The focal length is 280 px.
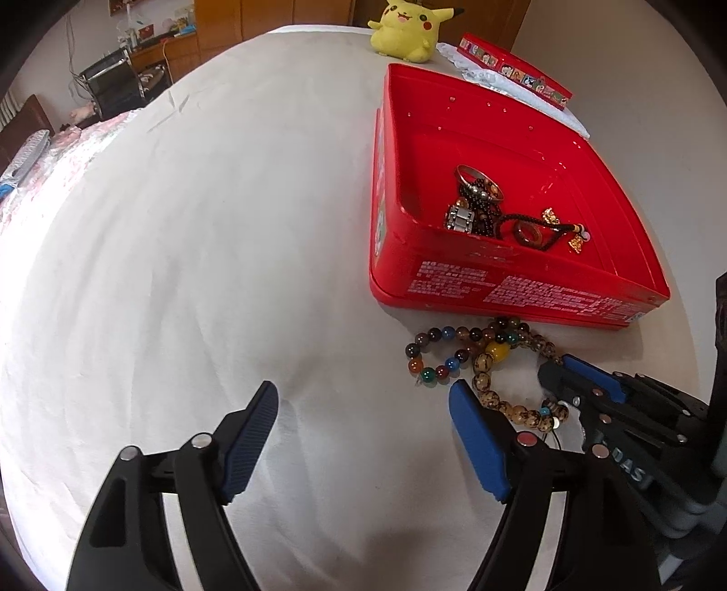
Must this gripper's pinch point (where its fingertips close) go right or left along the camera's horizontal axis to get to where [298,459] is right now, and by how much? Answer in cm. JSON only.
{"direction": "left", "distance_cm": 3.1}

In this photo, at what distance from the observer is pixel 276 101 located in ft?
0.797

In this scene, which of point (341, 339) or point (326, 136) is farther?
point (326, 136)

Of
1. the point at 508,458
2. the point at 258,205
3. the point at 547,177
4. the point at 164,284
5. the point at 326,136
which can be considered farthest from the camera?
the point at 547,177

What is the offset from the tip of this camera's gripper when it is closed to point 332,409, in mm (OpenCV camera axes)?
(-15, 14, -1)

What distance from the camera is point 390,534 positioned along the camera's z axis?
105 millimetres

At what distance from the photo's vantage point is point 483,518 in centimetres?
11.2

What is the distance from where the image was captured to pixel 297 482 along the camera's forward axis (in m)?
0.112

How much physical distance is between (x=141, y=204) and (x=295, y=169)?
0.453 ft

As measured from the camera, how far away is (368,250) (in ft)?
0.558

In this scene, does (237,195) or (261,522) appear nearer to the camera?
(261,522)

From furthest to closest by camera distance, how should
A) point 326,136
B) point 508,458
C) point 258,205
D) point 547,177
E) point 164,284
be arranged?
point 547,177, point 326,136, point 258,205, point 164,284, point 508,458

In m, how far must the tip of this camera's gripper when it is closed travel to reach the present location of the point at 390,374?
0.018

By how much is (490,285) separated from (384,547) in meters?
0.144

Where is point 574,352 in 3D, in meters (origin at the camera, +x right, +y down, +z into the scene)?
(0.156, 0.032, 0.163)

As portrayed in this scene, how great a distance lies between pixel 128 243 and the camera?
5.92 inches

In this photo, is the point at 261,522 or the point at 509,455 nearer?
the point at 509,455

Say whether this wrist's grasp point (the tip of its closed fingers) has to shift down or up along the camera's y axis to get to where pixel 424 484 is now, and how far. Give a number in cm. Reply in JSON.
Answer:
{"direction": "down", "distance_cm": 5.4}

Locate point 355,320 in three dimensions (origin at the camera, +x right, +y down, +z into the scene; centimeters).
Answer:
(-0.5, 0.6, 15.1)

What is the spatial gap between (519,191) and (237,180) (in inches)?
10.06

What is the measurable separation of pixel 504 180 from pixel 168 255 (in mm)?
297

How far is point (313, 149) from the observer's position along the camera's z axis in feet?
0.678

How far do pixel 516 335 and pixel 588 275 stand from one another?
5.9 cm

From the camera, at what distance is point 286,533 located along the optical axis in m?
0.099

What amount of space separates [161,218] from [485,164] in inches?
11.69

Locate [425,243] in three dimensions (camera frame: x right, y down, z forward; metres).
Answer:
(0.024, -0.025, 0.104)

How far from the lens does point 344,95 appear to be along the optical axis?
26.1 cm
